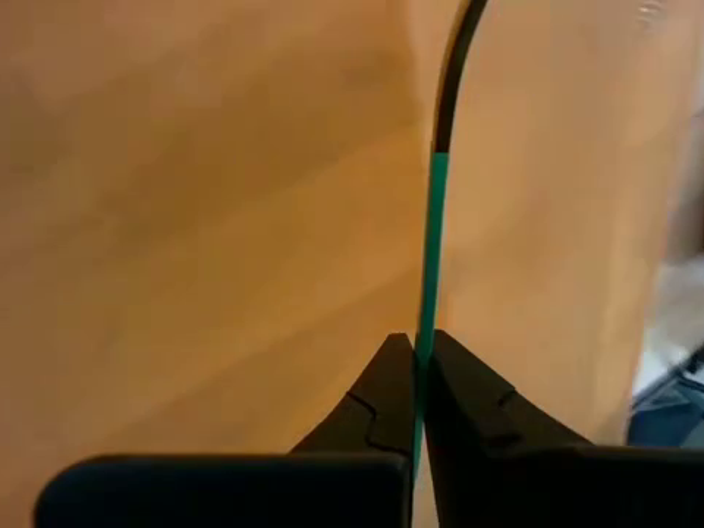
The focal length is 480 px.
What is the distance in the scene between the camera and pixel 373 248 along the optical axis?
144 mm

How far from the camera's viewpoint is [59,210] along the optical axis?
101 mm

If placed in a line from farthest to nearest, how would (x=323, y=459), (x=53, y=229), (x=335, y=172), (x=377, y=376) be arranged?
(x=335, y=172), (x=53, y=229), (x=377, y=376), (x=323, y=459)

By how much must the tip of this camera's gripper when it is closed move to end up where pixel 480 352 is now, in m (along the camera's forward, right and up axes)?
(0.082, 0.039, -0.016)

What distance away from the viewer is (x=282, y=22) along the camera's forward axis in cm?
10.4

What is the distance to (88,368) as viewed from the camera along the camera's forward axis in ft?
0.39

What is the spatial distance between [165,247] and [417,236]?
0.07 m

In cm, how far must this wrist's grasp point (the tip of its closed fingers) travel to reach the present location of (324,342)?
4.9

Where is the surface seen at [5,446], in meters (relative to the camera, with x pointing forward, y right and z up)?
(0.119, -0.086, -0.045)

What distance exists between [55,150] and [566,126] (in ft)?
0.48

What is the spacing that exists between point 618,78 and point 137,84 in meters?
0.15

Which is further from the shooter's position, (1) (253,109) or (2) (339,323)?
(2) (339,323)

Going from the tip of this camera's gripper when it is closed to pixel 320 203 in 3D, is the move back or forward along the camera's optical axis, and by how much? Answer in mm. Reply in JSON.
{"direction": "forward", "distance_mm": 19}

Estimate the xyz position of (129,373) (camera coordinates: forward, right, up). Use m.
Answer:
(0.125, -0.058, -0.029)

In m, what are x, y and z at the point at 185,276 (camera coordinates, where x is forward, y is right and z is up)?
(0.120, -0.042, -0.003)

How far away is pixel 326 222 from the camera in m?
0.13

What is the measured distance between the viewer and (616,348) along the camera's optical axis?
25.3 cm

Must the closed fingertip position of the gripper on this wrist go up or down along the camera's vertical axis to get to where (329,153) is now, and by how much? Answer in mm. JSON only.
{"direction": "up", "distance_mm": 49}

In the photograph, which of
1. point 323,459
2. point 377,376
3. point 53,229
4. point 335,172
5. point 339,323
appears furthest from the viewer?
point 339,323

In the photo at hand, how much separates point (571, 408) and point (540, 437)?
22.7 cm

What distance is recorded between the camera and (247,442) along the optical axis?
0.16 m

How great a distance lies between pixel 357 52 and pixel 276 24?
2.1 centimetres

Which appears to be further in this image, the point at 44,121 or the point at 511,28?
the point at 511,28

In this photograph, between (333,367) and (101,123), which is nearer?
(101,123)

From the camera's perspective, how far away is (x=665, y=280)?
0.805 feet

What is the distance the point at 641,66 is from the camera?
0.534 feet

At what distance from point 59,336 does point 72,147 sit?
45 millimetres
